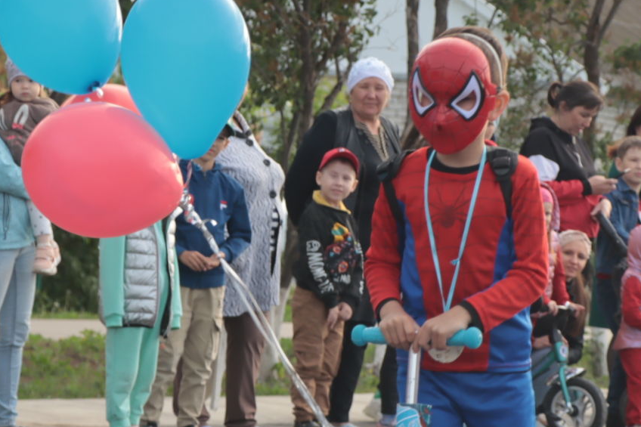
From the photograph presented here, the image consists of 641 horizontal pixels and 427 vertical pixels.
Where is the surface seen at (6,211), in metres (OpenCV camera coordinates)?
(-1.77, -0.01, 9.31)

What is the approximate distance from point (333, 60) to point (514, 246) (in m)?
13.7

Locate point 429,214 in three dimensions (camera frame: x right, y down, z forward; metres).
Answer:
(0.32, 0.00, 4.88)

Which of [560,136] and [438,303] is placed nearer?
[438,303]

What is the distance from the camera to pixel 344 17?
17.4 metres

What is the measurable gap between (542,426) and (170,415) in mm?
2774

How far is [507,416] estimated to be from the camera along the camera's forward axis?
4.80 m

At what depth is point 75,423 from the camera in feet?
37.6

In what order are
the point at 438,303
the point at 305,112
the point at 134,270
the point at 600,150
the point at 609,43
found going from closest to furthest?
the point at 438,303
the point at 134,270
the point at 305,112
the point at 600,150
the point at 609,43

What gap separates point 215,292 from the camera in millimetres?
10363

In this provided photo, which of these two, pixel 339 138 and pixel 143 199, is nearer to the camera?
pixel 143 199

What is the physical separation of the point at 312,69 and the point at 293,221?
6.19m

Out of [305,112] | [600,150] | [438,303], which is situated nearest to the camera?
[438,303]

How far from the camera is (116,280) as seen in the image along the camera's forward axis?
9644mm

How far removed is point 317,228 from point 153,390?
1484mm

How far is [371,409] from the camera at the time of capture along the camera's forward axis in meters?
12.6

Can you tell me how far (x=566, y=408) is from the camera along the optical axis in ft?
37.2

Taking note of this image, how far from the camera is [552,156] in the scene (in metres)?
11.1

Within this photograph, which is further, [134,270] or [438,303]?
[134,270]

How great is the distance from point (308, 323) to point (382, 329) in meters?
5.93

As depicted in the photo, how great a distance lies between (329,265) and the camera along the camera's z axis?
10.5 metres

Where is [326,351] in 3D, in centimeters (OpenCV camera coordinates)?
(4, 91, 1082)

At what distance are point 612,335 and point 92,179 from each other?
708cm
